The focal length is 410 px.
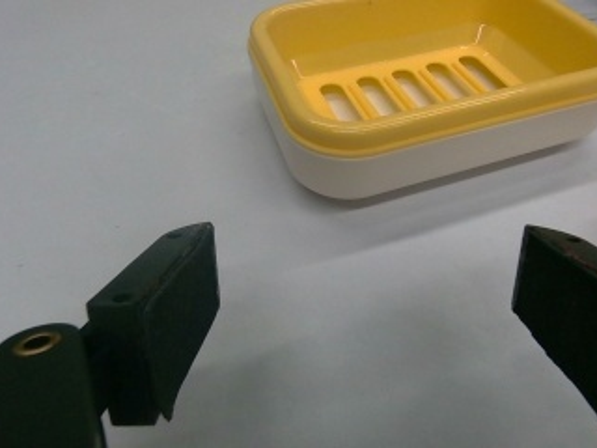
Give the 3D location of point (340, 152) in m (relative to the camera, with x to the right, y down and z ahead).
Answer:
(0.013, -0.022, 0.122)

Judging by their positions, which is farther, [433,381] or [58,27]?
[58,27]

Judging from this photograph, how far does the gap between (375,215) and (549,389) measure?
0.07 meters

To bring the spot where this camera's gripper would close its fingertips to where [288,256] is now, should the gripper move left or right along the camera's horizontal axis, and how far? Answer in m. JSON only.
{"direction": "left", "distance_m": 0.021}

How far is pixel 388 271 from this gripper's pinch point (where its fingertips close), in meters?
0.02

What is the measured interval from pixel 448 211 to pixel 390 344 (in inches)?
2.18

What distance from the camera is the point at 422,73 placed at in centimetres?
18.1

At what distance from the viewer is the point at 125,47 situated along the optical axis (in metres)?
0.23

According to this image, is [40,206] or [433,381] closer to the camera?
[433,381]

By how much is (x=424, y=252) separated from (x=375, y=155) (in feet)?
0.12

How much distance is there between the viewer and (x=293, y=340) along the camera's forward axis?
118mm

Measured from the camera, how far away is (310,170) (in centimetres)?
13.3

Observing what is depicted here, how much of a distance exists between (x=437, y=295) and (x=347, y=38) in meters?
0.12

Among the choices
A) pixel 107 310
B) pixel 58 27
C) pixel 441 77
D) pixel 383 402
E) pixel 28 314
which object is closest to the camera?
pixel 107 310

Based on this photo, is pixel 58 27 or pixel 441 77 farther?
pixel 58 27

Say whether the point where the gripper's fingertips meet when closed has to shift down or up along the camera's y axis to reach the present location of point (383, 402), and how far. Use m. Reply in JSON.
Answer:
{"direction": "down", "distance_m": 0.040}

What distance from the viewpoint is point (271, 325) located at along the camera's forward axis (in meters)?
0.12

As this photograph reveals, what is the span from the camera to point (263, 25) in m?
0.16

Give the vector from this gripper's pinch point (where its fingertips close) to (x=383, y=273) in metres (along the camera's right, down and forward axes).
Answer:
(0.010, 0.008, 0.017)

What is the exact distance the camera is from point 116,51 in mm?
227

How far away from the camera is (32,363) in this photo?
2.27 inches

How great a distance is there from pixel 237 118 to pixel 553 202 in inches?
5.25

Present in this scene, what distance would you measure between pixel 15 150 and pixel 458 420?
0.643ft

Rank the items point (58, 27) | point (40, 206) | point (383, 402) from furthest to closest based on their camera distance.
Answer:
point (58, 27), point (40, 206), point (383, 402)

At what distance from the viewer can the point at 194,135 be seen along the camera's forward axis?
178 mm

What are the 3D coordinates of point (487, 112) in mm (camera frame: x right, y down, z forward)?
(61, -36, 125)

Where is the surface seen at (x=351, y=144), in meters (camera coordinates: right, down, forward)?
(0.016, -0.024, 0.120)
